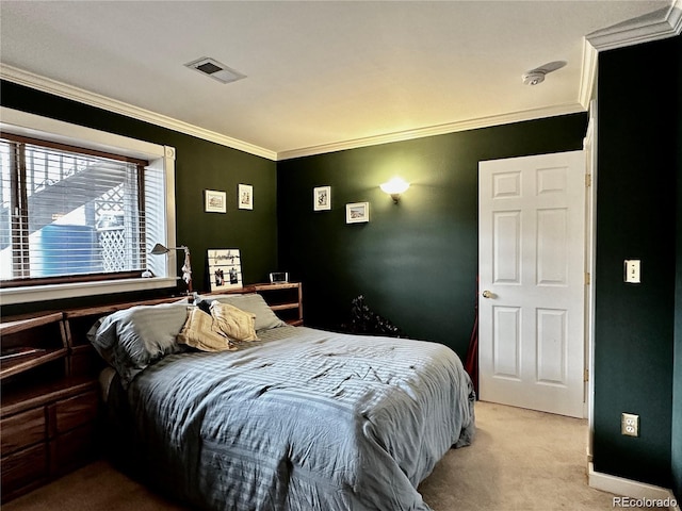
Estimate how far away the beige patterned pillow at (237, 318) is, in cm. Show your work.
Endpoints: (210, 313), (256, 333)
True span ≈ 35.1 cm
Span in the image = √((256 − 210)² + (333 − 313)²) = 50 px
Focal length ≈ 410 px
Depth = focal length × true span / span in the image = 410 × 35.1 / 50 = 287.8 cm
